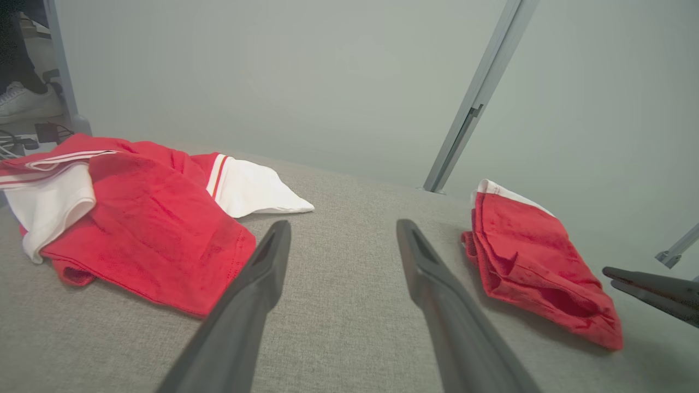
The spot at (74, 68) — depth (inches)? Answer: I'd say 23.3 in.
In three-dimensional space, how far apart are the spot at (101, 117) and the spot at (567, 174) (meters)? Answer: I get 1.296 m.
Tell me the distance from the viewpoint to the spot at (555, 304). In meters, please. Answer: 0.248 m from the camera.
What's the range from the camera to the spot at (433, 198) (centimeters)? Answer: The depth is 46.1 cm.
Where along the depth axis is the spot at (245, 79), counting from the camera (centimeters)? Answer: 62.9 cm, roughly.
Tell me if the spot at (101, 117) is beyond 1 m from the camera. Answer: no
